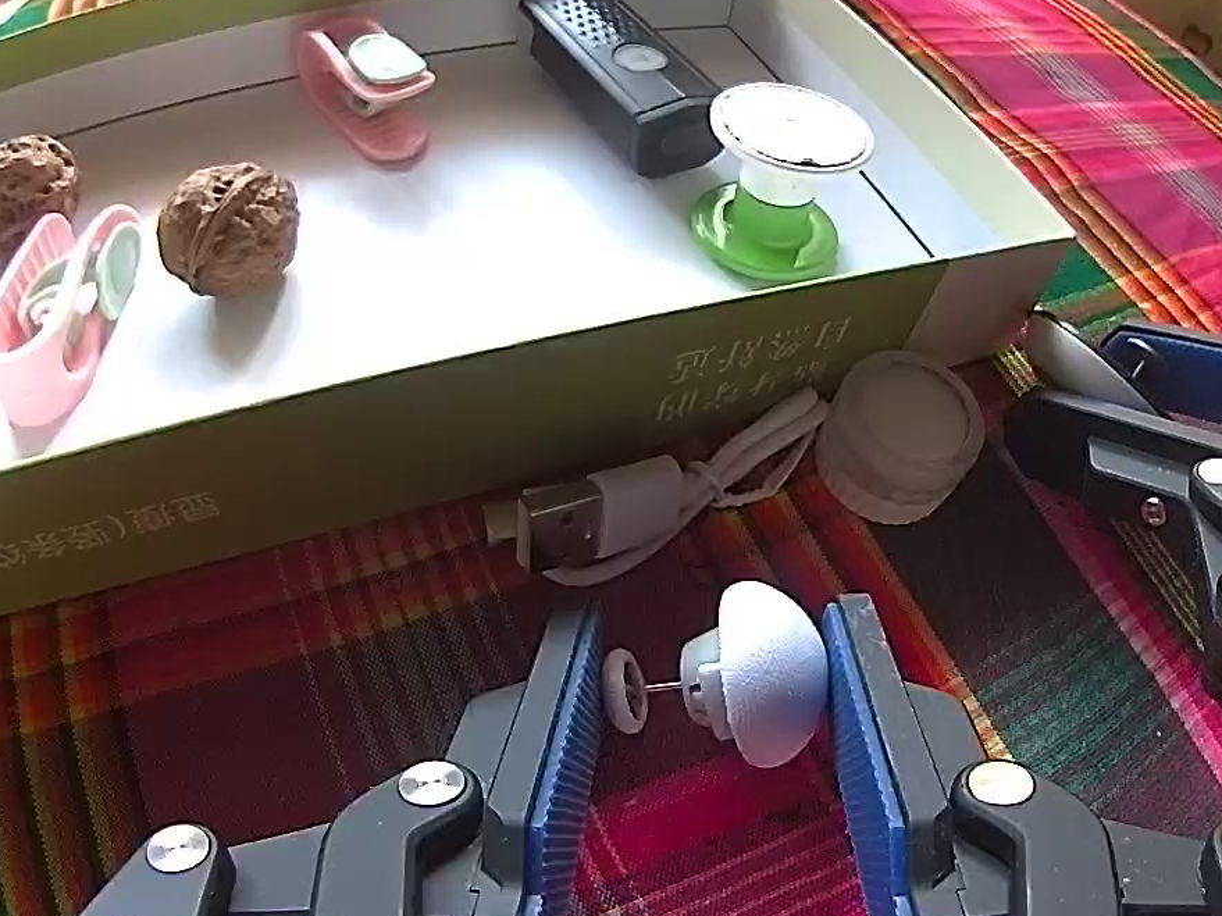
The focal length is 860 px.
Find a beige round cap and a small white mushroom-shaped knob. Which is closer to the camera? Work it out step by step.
Beige round cap: at (900, 439), depth ≈ 14.3 cm
Small white mushroom-shaped knob: at (768, 676), depth ≈ 10.4 cm
Compare the depths: 10.4 < 14.3
Answer: small white mushroom-shaped knob
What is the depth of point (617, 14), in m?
0.202
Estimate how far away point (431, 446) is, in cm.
12.0
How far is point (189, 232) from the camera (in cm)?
13.4
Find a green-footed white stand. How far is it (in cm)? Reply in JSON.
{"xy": [781, 182], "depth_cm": 16.7}
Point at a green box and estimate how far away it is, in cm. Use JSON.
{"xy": [378, 460], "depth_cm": 11.7}
